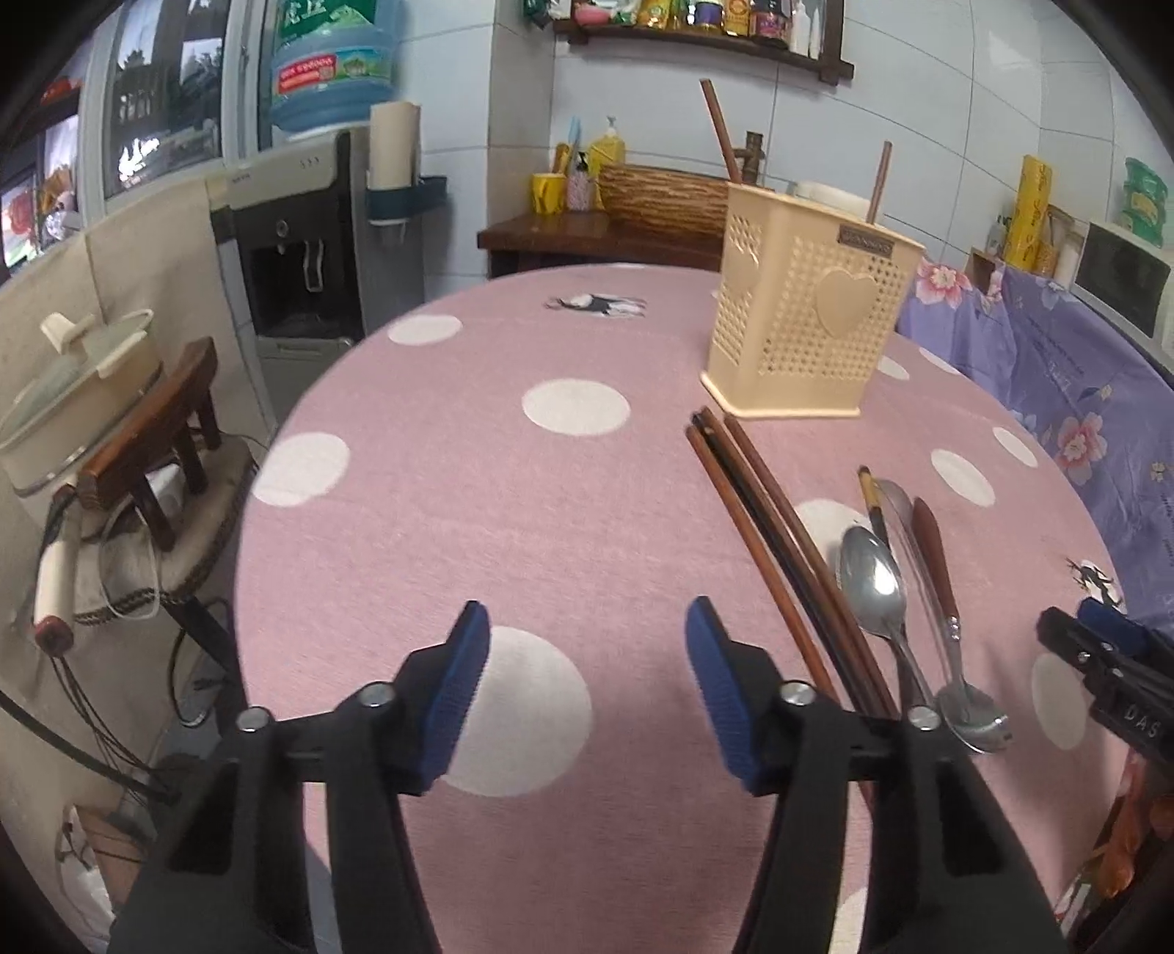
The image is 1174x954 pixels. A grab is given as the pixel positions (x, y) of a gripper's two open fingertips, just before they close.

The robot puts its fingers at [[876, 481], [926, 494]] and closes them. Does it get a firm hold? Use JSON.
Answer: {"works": false, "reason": "misses"}

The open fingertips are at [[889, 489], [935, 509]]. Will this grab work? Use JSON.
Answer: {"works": false, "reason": "slips"}

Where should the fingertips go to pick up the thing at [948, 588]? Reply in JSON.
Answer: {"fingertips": [[896, 531], [949, 545]]}

